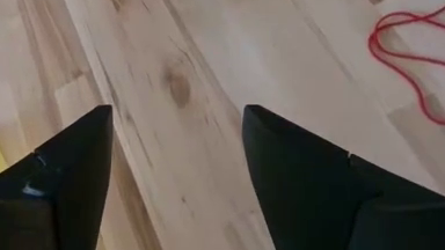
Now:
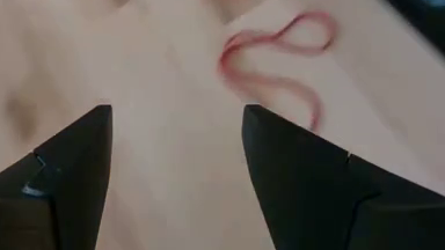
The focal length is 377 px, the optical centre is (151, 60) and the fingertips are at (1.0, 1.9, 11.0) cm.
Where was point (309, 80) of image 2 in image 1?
out of view
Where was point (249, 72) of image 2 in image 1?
[402, 51]
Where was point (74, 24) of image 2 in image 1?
[222, 5]
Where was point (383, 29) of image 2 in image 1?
out of view
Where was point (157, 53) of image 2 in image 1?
[304, 32]
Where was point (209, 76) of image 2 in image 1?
[359, 54]
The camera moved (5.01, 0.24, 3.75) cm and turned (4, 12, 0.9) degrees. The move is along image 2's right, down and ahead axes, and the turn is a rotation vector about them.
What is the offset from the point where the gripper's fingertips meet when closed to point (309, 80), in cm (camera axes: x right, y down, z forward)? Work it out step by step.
Same point in image 1: out of view, so can't triangulate
Depth ≈ 23.6 cm
Right of the camera = (x - centre x) · depth / focal length = (309 - 151) · 23.6 / 377 = 9.9 cm
Down from the camera = (y - centre y) · depth / focal length = (80 - 60) · 23.6 / 377 = 1.3 cm
Offset = (right, down, depth) - fingertips = (9.9, 1.3, 23.6) - (1.0, 1.9, 11.0) = (8.9, -0.6, 12.6) cm
Between the fingers? no
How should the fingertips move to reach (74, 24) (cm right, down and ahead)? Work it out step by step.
Same point in image 1: (222, 5)
Lens distortion: small
With the camera's turn undone = (222, 5) rotated by (-4, -12, -0.9) degrees = (141, 32)
Parallax in x = 141 - 74 = 67 px
Pixels from centre = 141 - 151 = -10 px
Depth = (focal length · move right - pixels from centre · move ahead) / parallax = (377 · 5.01 - (-10) · 3.75) / 67 = (1888.77 - (-37.5)) / 67 = 1926.27 / 67 = 28.8 cm
Right of the camera = (x - centre x) · depth / focal length = (74 - 151) · 28.8 / 377 = -5.9 cm
Down from the camera = (y - centre y) · depth / focal length = (24 - 60) · 28.8 / 377 = -2.8 cm
Offset = (right, down, depth) - fingertips = (-5.9, -2.8, 28.8) - (1.0, 1.9, 11.0) = (-6.9, -4.7, 17.8) cm
Between the fingers? no
